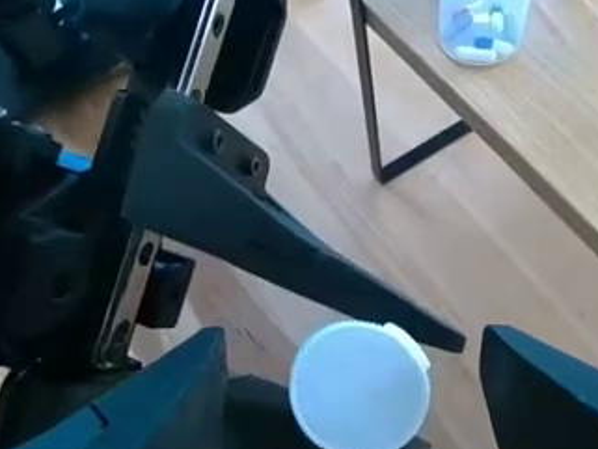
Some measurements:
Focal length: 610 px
the spot at <455, 386> farther than the spot at <338, 444> by: 21.6 cm
the spot at <211, 19> farther than the spot at <64, 302> by: 2.4 cm
the spot at <526, 161> farther than the cap near <360, 392> by: 11.0 cm
nearer of the spot at <354, 375> and the spot at <25, 2>: The spot at <354, 375>
Euclidean the spot at <25, 2>–the cap near <360, 392>: 43.9 cm
